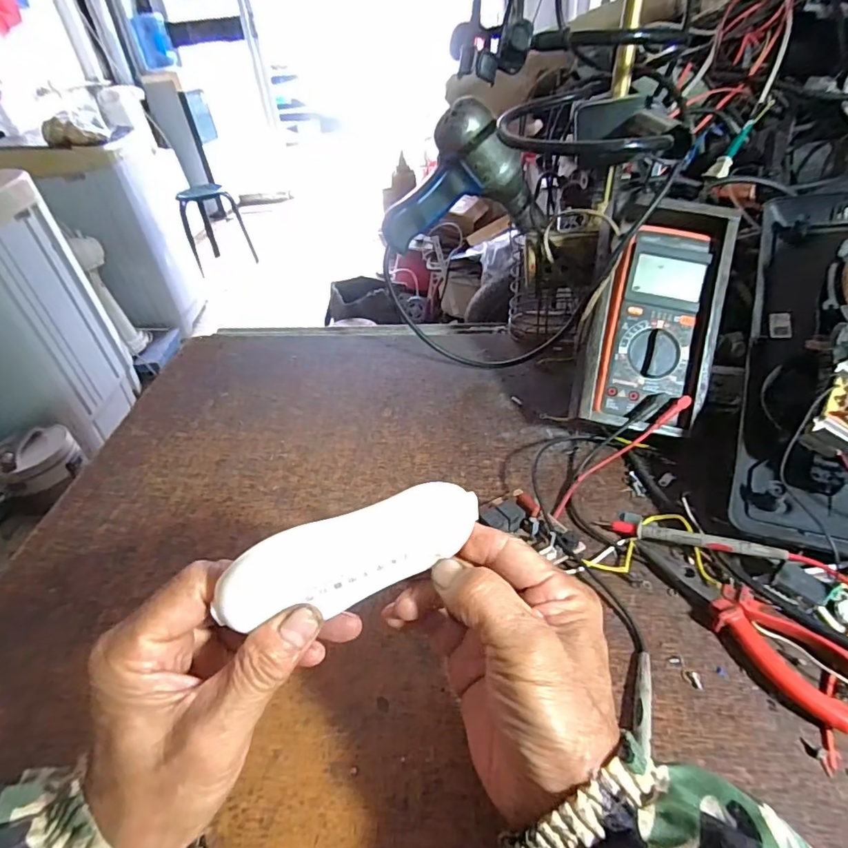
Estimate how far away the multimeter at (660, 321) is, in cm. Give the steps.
Opposite edges: (663, 228), (623, 418)
Real span ~ 17.7 cm
Apparent span = sqrt((663 - 623)**2 + (418 - 228)**2) = 194 px
Focal length ~ 510 px
Depth = focal length * real span / apparent span = 510 * 17.7 / 194 = 46.5 cm
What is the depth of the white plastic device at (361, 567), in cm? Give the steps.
Opposite edges: (210, 607), (479, 516)
Real span ~ 12.9 cm
Apparent span = sqrt((479 - 210)**2 + (607 - 516)**2) = 284 px
Depth = focal length * real span / apparent span = 510 * 12.9 / 284 = 23.2 cm
